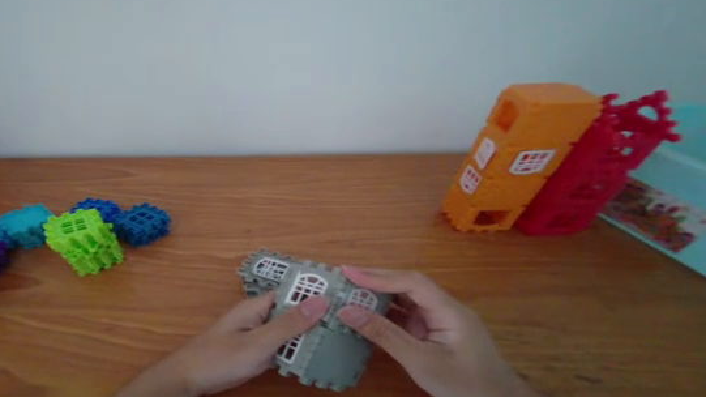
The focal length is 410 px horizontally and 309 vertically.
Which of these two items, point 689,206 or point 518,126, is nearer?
point 518,126

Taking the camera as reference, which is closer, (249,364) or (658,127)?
(249,364)

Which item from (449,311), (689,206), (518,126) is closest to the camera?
(449,311)

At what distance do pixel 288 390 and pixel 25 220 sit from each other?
14.12 inches

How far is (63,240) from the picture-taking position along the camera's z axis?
12.22 inches

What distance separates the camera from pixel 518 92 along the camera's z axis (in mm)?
408

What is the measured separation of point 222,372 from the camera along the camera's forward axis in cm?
25.1

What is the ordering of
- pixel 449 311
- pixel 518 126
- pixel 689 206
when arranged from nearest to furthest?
pixel 449 311
pixel 518 126
pixel 689 206

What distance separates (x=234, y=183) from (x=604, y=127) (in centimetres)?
37.2

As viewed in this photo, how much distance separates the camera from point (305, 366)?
0.846ft

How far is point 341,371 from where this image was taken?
27.8 cm

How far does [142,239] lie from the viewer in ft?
1.331

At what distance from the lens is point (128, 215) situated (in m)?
0.411

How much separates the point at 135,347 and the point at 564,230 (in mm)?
457

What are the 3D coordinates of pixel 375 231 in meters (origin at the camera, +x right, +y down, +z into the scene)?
(0.021, 0.050, 0.492)

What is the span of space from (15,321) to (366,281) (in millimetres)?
320

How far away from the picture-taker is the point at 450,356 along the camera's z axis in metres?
0.275

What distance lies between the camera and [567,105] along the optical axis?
39.7 centimetres

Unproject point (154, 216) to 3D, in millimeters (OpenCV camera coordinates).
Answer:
(-220, 26, 418)

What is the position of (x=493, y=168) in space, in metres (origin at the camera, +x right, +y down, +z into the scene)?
(0.121, -0.036, 0.441)

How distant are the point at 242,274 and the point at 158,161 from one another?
1.001 ft

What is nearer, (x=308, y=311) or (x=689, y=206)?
(x=308, y=311)

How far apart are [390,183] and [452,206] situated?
90 millimetres
